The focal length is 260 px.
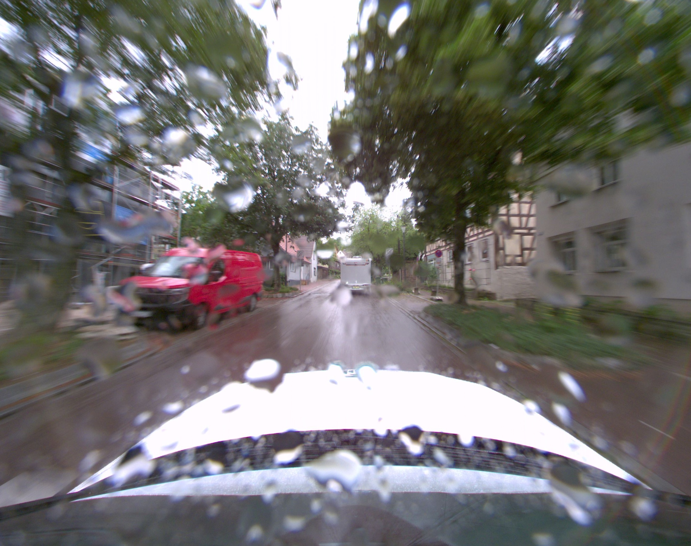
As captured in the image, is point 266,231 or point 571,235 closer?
point 571,235

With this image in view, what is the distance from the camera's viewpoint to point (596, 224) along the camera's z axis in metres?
8.26

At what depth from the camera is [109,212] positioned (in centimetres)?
1494

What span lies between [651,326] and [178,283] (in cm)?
1132

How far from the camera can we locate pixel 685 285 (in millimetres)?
6169

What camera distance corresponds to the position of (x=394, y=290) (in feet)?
63.9

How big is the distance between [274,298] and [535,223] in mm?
13736

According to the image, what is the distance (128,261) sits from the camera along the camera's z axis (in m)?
5.55

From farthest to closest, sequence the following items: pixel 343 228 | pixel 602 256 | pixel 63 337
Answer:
1. pixel 343 228
2. pixel 602 256
3. pixel 63 337

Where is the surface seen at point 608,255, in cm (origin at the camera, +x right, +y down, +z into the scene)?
(1027, -62, 1029)

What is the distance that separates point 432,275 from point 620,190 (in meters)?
14.5

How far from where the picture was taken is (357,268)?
18314mm

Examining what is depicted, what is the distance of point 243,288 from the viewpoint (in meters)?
9.89

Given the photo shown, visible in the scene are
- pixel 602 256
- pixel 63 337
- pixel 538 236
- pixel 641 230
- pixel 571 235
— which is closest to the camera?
pixel 63 337

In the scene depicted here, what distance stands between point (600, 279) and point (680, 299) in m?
1.92

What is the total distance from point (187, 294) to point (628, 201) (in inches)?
493

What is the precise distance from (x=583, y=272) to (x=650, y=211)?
249 centimetres

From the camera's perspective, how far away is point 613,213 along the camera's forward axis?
775 cm

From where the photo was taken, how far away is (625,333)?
5.91 metres

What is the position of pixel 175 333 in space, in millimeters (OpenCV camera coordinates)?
(-4578, 1609, 6775)

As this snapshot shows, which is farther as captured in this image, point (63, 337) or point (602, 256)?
point (602, 256)

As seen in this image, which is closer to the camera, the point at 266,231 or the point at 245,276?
the point at 245,276

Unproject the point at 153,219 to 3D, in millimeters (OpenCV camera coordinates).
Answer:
(-14921, -3853, 19581)
